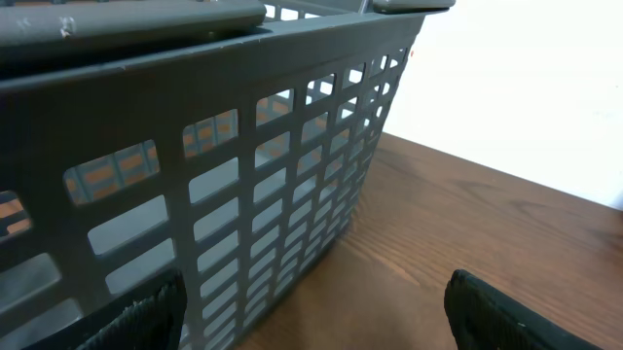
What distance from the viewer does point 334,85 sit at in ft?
0.555

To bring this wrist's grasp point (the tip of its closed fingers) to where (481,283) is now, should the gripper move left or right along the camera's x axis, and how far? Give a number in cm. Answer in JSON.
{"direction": "right", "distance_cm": 4.4}

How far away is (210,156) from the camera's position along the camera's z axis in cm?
11.8

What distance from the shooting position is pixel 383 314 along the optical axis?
1.048 feet

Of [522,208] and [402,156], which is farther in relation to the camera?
[402,156]

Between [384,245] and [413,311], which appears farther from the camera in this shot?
[384,245]

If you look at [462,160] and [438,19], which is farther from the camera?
[462,160]

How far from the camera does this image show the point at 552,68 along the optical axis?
0.481 metres

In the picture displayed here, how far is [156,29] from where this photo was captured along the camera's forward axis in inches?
2.80

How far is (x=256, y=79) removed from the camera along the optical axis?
0.114 metres

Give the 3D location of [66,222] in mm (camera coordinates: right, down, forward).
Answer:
(-68, 13, 86)

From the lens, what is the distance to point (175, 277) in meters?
0.094

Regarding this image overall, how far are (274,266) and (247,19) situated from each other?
184mm

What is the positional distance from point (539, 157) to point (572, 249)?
0.187 m

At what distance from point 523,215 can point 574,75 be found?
8.87 inches

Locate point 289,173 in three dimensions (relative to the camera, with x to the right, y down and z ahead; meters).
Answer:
(-0.014, -0.001, 0.182)

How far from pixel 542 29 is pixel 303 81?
0.504m

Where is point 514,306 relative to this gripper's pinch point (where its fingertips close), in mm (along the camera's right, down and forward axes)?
(46, -4, -25)

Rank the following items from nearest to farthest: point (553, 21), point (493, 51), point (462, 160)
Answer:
point (553, 21) < point (493, 51) < point (462, 160)

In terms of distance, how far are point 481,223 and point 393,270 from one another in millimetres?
176

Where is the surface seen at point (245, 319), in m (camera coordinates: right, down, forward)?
(-0.054, 0.114, 0.248)

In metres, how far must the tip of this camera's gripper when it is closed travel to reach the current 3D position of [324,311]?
0.243

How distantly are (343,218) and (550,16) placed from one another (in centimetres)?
43.4

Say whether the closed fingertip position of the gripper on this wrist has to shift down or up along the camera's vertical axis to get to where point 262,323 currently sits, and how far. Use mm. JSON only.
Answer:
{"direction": "down", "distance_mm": 107}

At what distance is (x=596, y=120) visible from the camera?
0.486 meters

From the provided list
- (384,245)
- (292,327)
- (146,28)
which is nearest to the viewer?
(146,28)

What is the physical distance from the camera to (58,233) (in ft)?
0.282
